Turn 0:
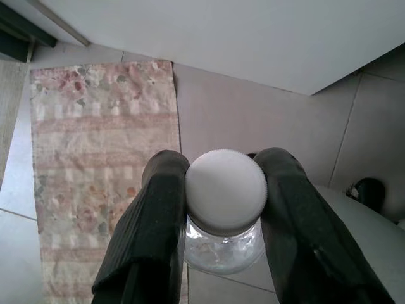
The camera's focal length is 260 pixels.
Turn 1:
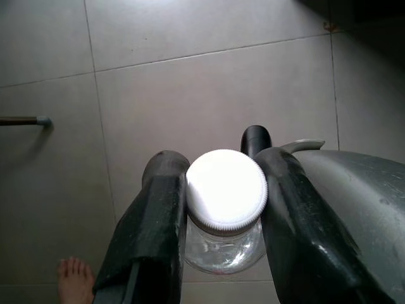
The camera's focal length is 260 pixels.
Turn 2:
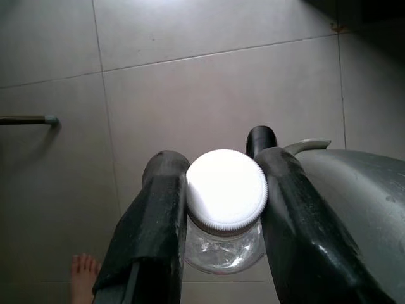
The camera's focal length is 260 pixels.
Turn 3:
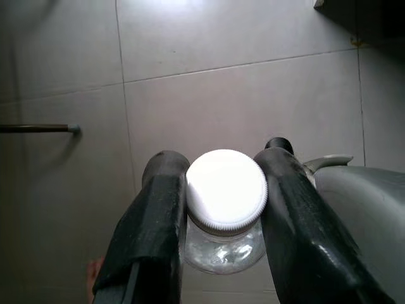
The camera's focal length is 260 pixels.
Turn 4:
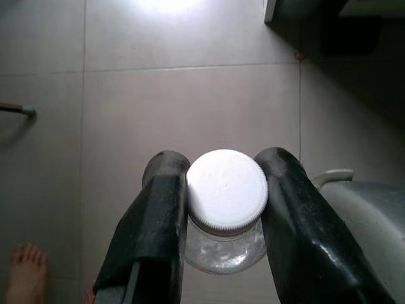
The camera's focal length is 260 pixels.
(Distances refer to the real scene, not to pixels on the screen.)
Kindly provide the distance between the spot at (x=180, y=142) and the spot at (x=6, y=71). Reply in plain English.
The distance is about 61.5 cm.

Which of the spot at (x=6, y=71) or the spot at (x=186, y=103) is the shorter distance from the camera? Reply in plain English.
It's the spot at (x=186, y=103).

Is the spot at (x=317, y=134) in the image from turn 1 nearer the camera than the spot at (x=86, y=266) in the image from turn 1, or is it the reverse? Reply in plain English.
The spot at (x=317, y=134) in the image from turn 1 is closer to the camera.

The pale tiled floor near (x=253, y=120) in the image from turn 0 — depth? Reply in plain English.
Somewhere near 62.9 cm.

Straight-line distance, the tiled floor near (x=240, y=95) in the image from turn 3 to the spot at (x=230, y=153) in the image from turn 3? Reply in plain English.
Somewhere around 57.4 cm.

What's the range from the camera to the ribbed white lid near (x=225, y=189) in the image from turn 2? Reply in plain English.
It's roughly 8.1 cm from the lens.

